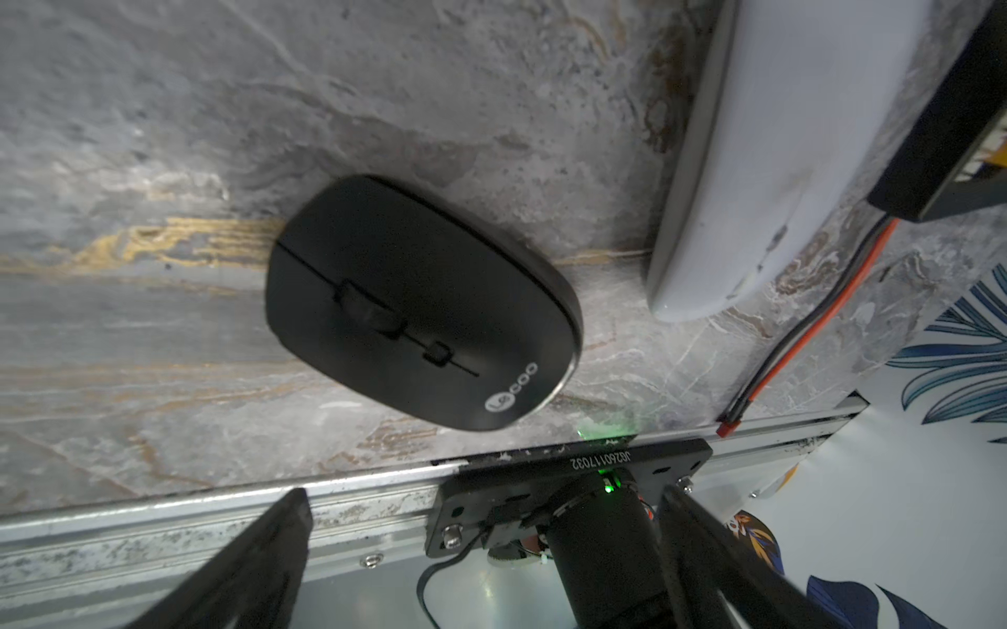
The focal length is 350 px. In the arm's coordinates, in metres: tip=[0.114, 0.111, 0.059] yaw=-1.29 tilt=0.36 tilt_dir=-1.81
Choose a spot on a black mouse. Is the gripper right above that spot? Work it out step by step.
Black mouse: at (420, 305)
Where the gripper would land: (465, 423)
Gap right in the image ≈ -0.009 m
Gap up in the image ≈ 0.044 m
Image right, in the arm's axes = (cos(yaw), sin(yaw)) = (cos(-1.29), sin(-1.29)) = (0.277, -0.961)
Image up, in the arm's axes = (-sin(yaw), cos(yaw)) = (0.961, 0.277)
Move = gap right × image right + gap up × image up = -0.009 × (0.277, -0.961) + 0.044 × (0.961, 0.277) = (0.040, 0.021) m
Goal = tip + move = (0.114, 0.111) + (0.040, 0.021) = (0.154, 0.132) m
Distance to move = √(0.040² + 0.021²) = 0.045 m
Lined up (within 0.02 m)? 0.045 ≥ 0.02, so no
